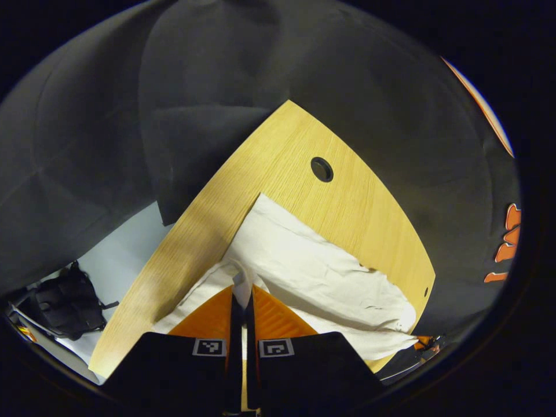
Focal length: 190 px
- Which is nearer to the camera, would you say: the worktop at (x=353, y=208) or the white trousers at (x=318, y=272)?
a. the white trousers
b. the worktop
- a.
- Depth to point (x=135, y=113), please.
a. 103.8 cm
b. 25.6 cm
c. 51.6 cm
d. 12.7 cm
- b.
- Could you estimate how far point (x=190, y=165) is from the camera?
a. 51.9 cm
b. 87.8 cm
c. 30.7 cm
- a.
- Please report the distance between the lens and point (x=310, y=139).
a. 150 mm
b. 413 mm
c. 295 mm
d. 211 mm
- b.
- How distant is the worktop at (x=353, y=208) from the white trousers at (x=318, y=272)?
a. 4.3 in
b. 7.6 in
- b.
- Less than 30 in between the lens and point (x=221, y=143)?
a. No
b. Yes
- b.
